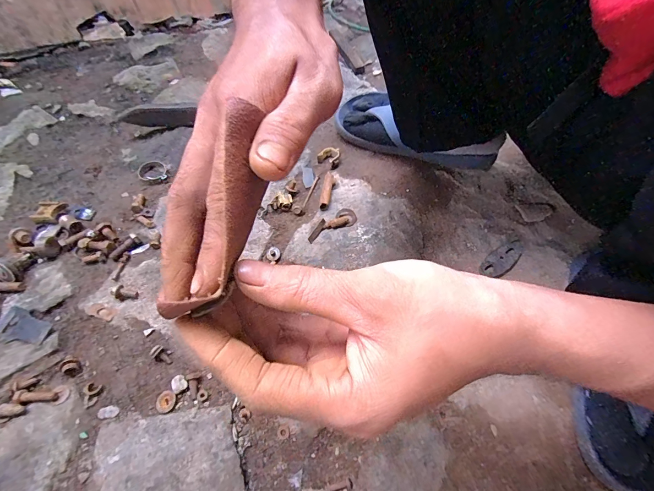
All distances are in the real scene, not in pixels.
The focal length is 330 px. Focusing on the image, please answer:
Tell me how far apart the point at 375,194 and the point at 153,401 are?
0.367 meters

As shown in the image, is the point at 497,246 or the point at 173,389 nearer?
the point at 173,389

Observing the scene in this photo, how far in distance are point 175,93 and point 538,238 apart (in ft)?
2.052

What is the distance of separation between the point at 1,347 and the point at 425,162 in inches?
22.36

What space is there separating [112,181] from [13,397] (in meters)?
0.285

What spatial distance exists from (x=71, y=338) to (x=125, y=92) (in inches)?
17.72

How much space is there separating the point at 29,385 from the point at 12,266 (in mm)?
134

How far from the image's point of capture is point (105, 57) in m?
0.658

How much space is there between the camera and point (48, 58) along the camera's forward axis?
2.099 feet

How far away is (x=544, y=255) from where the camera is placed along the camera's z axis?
1.404 ft

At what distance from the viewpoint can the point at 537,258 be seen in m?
0.424

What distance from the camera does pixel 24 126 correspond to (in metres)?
0.507

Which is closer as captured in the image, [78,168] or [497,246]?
[497,246]

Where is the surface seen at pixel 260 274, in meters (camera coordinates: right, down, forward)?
(-0.028, 0.012, 0.135)

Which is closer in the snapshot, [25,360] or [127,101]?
[25,360]

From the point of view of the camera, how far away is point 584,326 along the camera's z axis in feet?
0.432

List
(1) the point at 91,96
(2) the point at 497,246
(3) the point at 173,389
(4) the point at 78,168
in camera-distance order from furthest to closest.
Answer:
1. (1) the point at 91,96
2. (4) the point at 78,168
3. (2) the point at 497,246
4. (3) the point at 173,389

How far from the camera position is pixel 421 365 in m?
0.121

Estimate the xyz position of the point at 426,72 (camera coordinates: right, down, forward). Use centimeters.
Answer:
(11.4, -19.7, 37.2)

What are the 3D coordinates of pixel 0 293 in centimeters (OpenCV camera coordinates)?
(-36.2, 5.3, 36.2)

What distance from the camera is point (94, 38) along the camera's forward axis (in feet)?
2.325

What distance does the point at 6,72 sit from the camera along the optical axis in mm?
593

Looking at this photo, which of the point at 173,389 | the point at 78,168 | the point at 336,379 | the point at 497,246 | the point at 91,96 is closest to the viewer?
the point at 336,379
